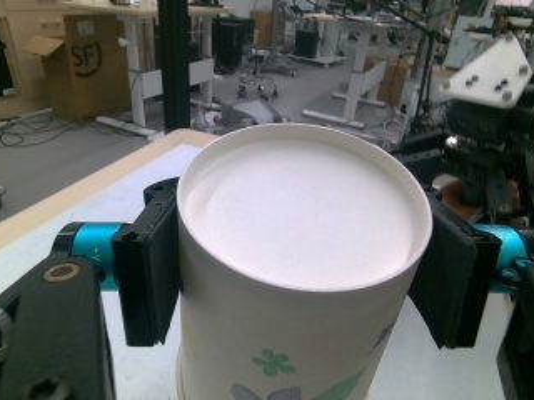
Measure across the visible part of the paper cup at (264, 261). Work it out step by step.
Actual span ≈ 5.1 cm
Edges: (180, 261), (415, 263)
Apparent span = √((415 - 180)² + (263 - 261)²) = 235 px
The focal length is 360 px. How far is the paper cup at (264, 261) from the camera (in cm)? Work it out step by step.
Distance = focal length · actual span / apparent span = 360 · 5.1 / 235 = 7.8 cm
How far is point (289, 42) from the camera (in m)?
4.947
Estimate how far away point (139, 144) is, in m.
2.202
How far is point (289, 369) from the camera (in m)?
0.081
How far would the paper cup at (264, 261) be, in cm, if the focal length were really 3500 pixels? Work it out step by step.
Distance = focal length · actual span / apparent span = 3500 · 5.1 / 235 = 76.0 cm
